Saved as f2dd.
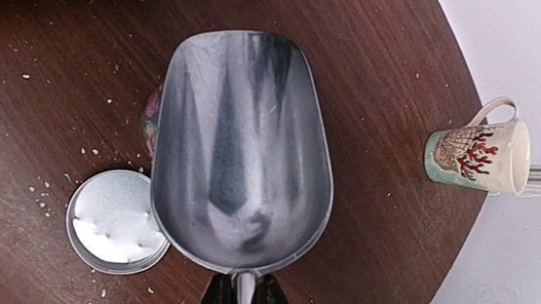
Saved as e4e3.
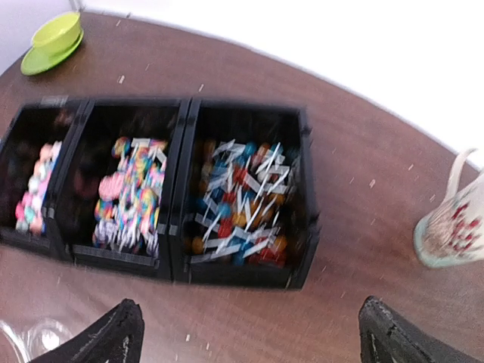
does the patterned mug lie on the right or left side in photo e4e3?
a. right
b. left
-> a
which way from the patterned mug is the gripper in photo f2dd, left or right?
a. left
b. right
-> a
